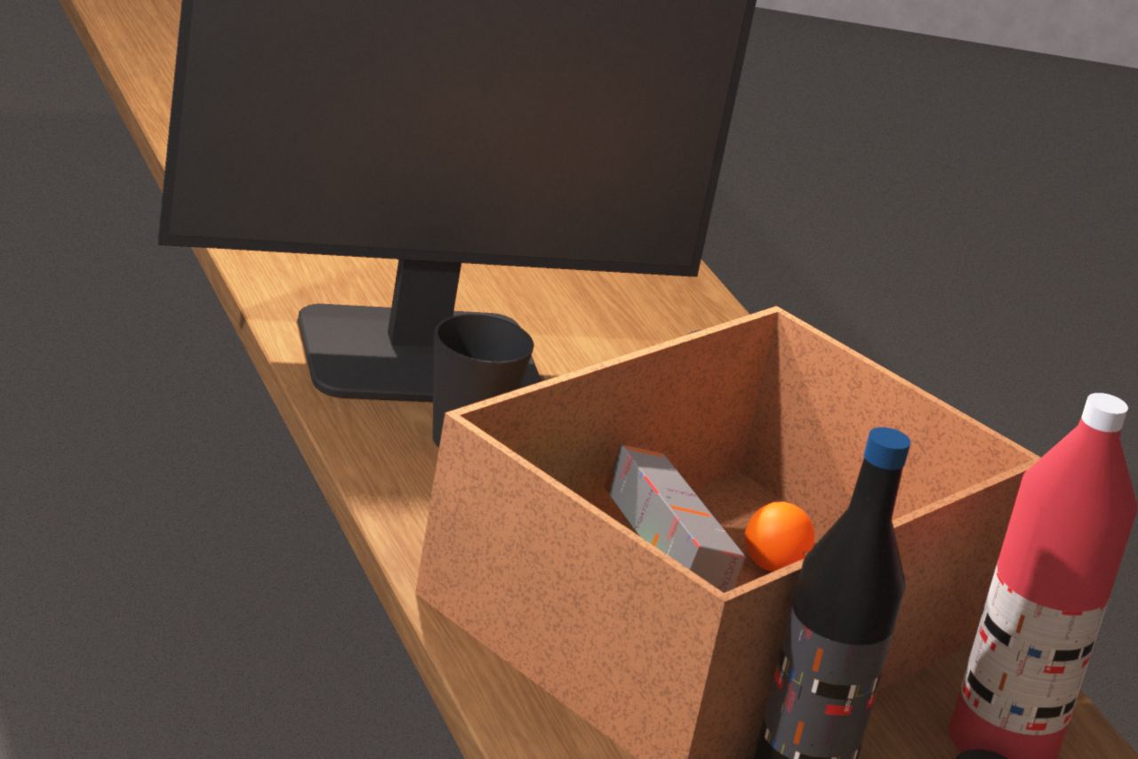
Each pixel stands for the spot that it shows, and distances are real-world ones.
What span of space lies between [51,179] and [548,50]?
2108 millimetres

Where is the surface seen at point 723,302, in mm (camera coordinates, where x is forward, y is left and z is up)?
(2613, -160, 80)

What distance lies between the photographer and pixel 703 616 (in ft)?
5.929

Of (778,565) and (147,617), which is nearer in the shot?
(778,565)

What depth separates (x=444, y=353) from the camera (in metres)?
2.196

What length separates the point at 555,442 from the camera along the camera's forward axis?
2.069 m

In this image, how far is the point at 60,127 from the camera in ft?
14.352

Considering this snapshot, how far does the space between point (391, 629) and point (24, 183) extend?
1335 mm

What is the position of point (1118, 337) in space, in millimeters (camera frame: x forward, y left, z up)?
(4348, -952, 73)

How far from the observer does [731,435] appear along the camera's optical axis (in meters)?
2.258

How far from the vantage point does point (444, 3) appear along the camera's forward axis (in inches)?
87.18

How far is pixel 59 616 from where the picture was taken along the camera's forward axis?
3.105 meters

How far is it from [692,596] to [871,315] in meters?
2.496

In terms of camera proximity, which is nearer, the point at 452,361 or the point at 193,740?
the point at 452,361

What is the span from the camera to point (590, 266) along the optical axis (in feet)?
7.798

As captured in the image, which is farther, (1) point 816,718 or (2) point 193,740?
(2) point 193,740

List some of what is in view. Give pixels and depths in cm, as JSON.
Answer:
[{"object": "monitor", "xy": [447, 149], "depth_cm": 228.5}]

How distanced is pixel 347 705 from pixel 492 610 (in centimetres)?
111.1
